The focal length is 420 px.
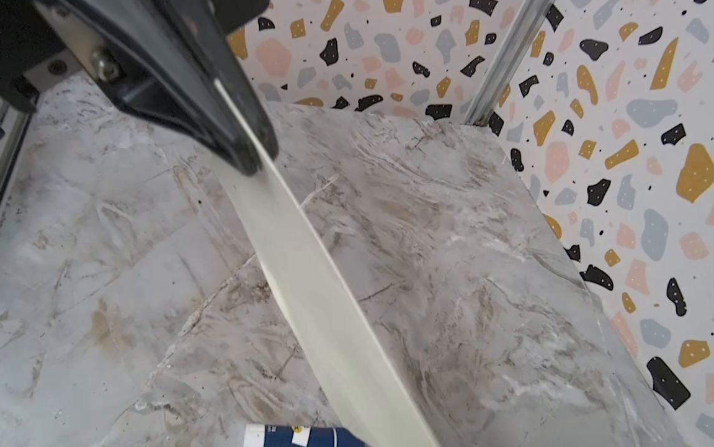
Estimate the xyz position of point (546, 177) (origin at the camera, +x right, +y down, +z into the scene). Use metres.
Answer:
(0.321, -0.071, 0.708)

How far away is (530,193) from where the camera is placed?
73.2cm

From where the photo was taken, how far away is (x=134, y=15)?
0.099m

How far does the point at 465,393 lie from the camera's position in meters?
0.428

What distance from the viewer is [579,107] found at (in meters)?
0.652

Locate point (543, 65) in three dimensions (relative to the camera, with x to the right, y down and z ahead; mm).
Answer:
(318, -251, 723)

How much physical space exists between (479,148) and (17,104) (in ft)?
2.304

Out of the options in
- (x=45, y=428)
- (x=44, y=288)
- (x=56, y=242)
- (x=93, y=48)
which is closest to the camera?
(x=93, y=48)

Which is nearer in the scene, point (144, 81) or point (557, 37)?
point (144, 81)

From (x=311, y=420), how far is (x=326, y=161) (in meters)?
0.345

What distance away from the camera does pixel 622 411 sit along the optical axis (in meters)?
0.473

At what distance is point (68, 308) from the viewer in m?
0.370

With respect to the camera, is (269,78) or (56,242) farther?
(269,78)

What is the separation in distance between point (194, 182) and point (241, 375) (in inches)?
9.41

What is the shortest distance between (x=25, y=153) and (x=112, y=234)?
0.147 m

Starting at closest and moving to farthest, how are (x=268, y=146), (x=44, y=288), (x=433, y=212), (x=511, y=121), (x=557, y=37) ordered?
(x=268, y=146) → (x=44, y=288) → (x=433, y=212) → (x=557, y=37) → (x=511, y=121)

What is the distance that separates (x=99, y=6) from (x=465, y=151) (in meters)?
0.686

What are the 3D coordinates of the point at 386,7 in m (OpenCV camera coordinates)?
(0.048, -0.321, 0.682)

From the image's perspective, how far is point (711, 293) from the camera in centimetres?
48.0

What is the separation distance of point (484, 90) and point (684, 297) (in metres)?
0.477

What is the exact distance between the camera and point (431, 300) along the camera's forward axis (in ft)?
1.627

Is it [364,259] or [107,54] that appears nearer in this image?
[107,54]

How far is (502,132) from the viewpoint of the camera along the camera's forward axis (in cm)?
81.2
